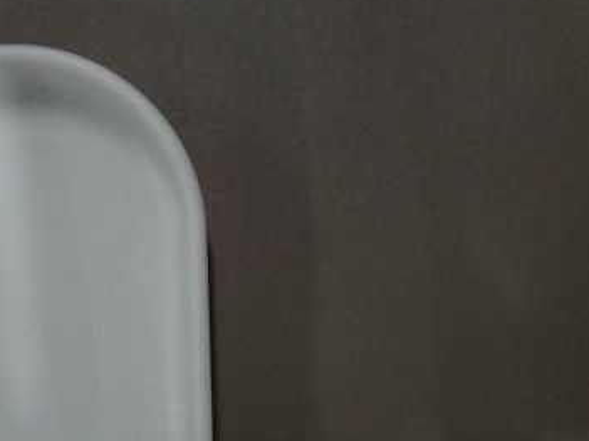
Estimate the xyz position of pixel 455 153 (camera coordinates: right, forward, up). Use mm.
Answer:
(31, 153, 13)

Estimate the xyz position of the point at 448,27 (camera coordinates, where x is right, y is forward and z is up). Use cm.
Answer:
(2.9, 15.1, 3.7)

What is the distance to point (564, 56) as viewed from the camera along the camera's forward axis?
5.99 inches

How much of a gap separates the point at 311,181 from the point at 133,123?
3.7cm

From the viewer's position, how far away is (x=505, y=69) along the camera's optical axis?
0.499ft

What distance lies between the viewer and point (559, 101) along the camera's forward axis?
153mm

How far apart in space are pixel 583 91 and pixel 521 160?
0.017m

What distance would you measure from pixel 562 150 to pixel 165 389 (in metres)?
0.091

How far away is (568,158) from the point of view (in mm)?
154

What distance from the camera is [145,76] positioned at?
0.150 metres

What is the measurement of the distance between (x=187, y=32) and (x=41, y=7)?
0.096 ft

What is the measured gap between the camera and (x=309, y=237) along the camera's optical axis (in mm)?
154

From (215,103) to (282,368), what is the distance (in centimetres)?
5.5

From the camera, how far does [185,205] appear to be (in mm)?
151

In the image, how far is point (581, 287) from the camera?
0.156m

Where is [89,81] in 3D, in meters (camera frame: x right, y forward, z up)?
(-0.040, 0.148, 0.027)

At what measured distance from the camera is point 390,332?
156 mm

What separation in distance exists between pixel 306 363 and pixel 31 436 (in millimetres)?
58
